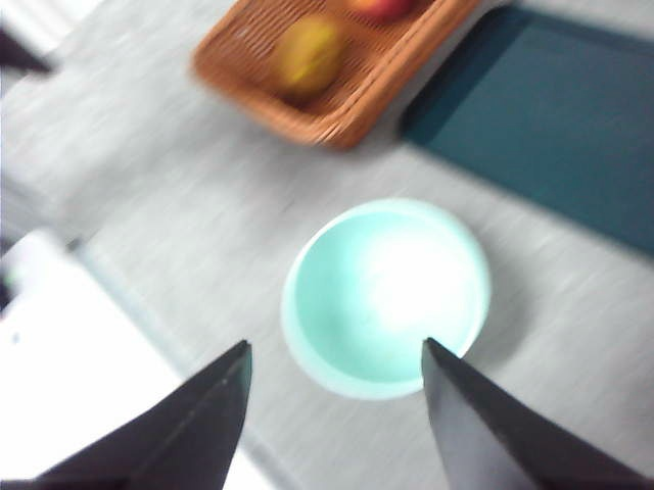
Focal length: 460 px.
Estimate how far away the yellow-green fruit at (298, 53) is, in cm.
39.1
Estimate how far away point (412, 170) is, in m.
0.363
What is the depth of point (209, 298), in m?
0.376
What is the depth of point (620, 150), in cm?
31.1
